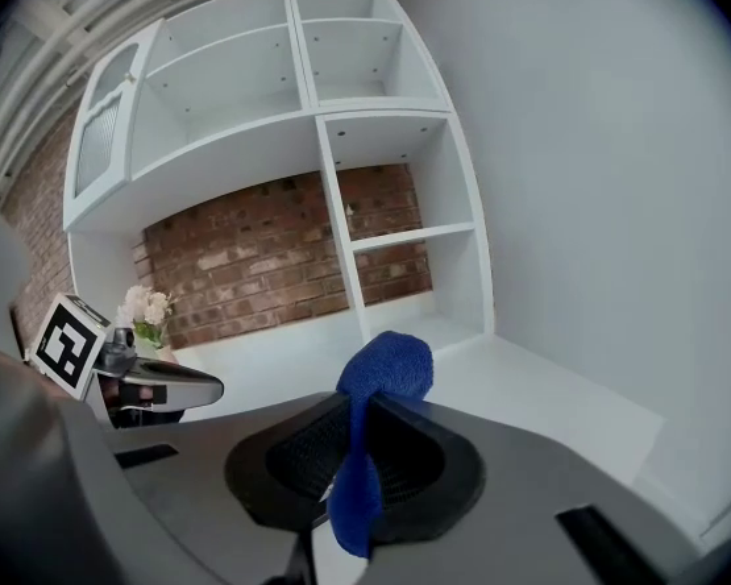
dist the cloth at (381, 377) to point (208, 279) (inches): 27.8
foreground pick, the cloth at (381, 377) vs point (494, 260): cloth at (381, 377)
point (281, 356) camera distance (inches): 21.2
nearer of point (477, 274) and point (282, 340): point (477, 274)
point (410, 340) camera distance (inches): 4.7
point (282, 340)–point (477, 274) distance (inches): 21.4
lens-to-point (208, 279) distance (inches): 22.1
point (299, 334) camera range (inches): 22.1
